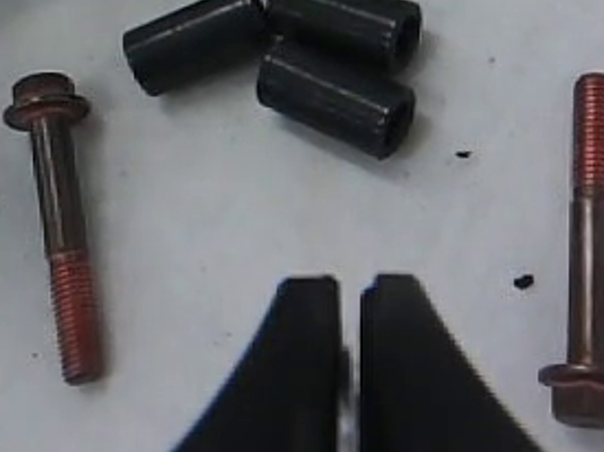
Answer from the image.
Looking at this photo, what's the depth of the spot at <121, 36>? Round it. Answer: About 28 cm
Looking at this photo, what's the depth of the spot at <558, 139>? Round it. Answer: About 24 cm
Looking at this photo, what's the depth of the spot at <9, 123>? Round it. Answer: About 27 cm
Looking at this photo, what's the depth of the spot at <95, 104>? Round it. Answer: About 28 cm
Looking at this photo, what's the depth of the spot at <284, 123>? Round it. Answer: About 26 cm
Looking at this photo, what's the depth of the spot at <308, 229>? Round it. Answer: About 25 cm
